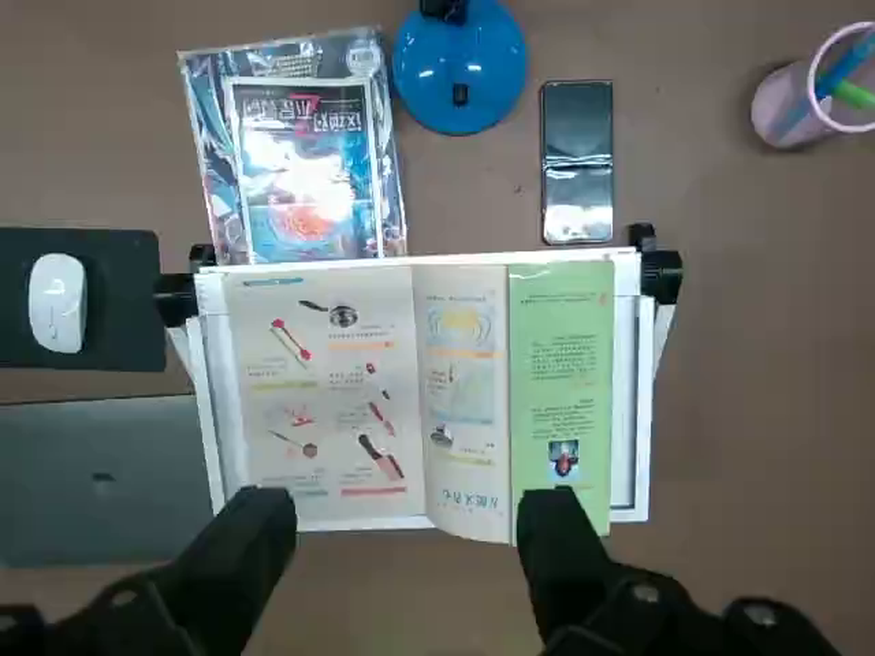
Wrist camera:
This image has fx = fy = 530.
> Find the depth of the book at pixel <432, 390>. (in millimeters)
approx. 461 millimeters
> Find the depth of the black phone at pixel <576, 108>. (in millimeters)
approx. 548 millimeters
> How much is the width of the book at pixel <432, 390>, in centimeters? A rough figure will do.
approx. 33 centimeters
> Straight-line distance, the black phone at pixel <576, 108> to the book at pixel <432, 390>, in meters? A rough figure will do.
approx. 0.33 meters
